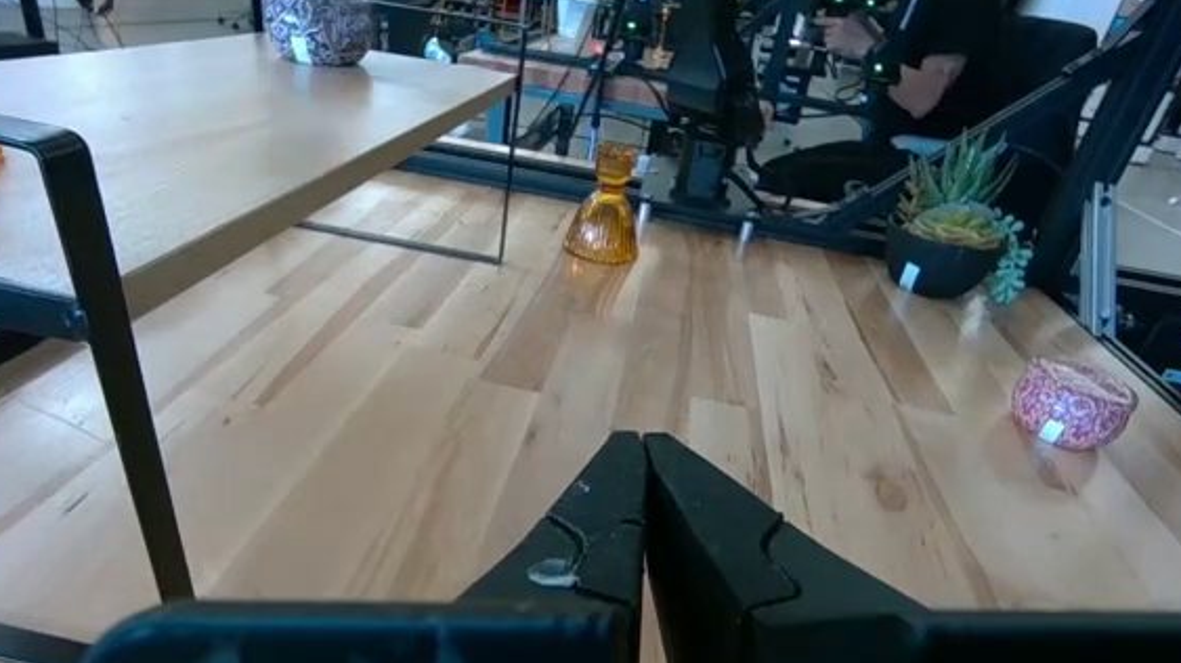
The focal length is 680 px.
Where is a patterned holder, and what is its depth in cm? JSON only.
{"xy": [1075, 403], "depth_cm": 43.9}
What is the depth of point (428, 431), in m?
0.378
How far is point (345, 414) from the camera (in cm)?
38.1
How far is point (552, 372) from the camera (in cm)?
45.1
